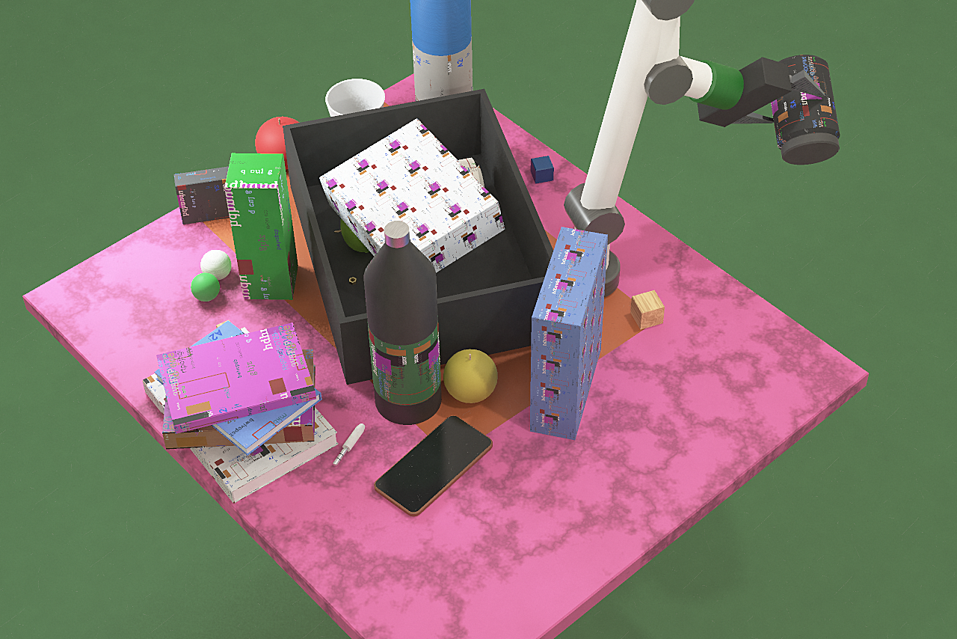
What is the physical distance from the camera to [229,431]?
2.058 meters

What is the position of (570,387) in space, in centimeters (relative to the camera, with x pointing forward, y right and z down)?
(205.8, 11.4, 8.5)

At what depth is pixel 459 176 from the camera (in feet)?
7.351

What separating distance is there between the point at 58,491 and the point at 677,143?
5.146ft

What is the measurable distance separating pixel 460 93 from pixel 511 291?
40.2 cm

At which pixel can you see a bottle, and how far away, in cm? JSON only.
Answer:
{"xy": [403, 329], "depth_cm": 201.8}

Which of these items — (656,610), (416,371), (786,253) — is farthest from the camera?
(786,253)

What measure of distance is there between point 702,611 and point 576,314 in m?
1.098

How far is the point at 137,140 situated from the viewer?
3.782m

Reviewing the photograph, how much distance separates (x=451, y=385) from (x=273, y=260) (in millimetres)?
313

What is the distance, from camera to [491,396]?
218.3 centimetres

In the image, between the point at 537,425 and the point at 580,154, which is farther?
the point at 580,154

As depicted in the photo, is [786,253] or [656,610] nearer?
[656,610]

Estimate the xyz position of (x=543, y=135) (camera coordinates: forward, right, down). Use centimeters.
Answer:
(377.3, 14.9, -41.8)

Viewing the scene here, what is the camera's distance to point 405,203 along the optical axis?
2228 millimetres

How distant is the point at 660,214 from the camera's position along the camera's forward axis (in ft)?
11.790

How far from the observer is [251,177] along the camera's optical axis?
2165 millimetres

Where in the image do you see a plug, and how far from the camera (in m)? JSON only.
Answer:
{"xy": [350, 442], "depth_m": 2.120}

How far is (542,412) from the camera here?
2.107 metres
